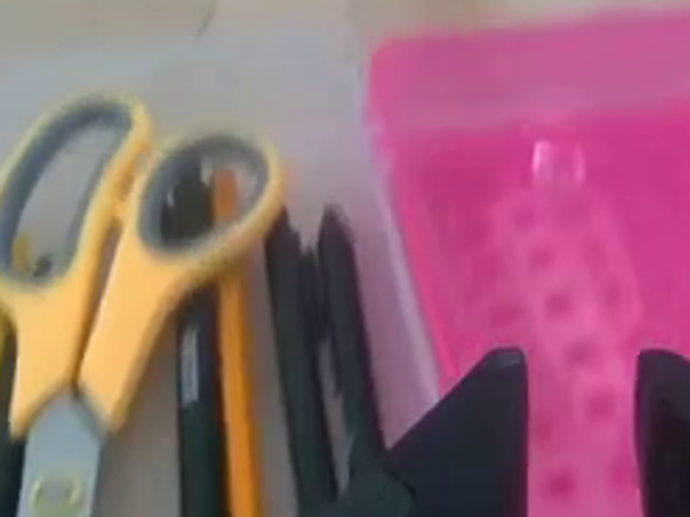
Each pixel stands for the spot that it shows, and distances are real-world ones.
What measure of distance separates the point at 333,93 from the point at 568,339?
10.0cm

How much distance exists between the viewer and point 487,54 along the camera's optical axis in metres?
0.286

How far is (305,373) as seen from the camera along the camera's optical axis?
0.758 feet

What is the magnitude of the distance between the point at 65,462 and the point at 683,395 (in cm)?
16.3

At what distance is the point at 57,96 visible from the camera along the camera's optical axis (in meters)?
0.275

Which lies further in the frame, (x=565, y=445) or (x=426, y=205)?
(x=426, y=205)

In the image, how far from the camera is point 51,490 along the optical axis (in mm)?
212

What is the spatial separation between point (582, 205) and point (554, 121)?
0.037 m

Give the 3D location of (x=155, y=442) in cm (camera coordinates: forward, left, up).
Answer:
(22.8, 4.4, -4.4)

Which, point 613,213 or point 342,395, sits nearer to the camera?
point 342,395

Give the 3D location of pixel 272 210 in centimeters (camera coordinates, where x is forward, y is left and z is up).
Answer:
(24.9, 1.8, 1.3)

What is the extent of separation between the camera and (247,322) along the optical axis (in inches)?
9.68

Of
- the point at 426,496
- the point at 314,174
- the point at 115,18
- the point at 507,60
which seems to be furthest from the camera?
the point at 115,18

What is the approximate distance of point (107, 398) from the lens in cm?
22.0

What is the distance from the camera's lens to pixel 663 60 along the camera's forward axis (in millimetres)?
294

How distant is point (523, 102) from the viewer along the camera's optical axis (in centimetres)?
29.5

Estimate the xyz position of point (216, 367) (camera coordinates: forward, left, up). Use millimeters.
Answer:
(232, 30, -27)

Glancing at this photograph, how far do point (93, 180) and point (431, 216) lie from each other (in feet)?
0.309

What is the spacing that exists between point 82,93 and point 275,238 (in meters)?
0.072

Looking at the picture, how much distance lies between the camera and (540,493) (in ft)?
0.709

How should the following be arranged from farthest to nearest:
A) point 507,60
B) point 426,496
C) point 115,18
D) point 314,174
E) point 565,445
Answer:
1. point 115,18
2. point 507,60
3. point 314,174
4. point 565,445
5. point 426,496

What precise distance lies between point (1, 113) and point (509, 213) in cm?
14.8
